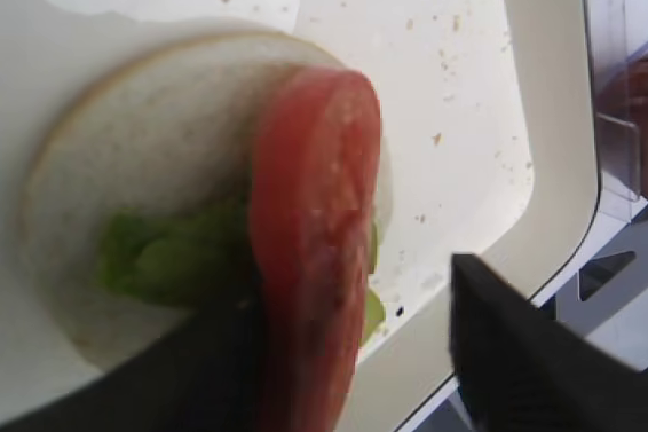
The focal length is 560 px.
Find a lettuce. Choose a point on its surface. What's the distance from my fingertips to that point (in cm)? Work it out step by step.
Where the fingertips would meet: at (367, 294), depth: about 12.1 cm
Lettuce: at (168, 259), depth: about 11.8 cm
Forward = object depth - fingertip depth = 11.8 - 12.1 = -0.3 cm
Right of the fingertips: about -4.2 cm
Down from the fingertips: about -0.8 cm
Straight-line distance = sqrt(forward^2 + right^2 + down^2) = sqrt((-0.3)^2 + (-4.2)^2 + (-0.8)^2) = 4.3 cm
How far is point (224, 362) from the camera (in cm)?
8.0
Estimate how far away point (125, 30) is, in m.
0.121
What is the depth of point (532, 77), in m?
0.200
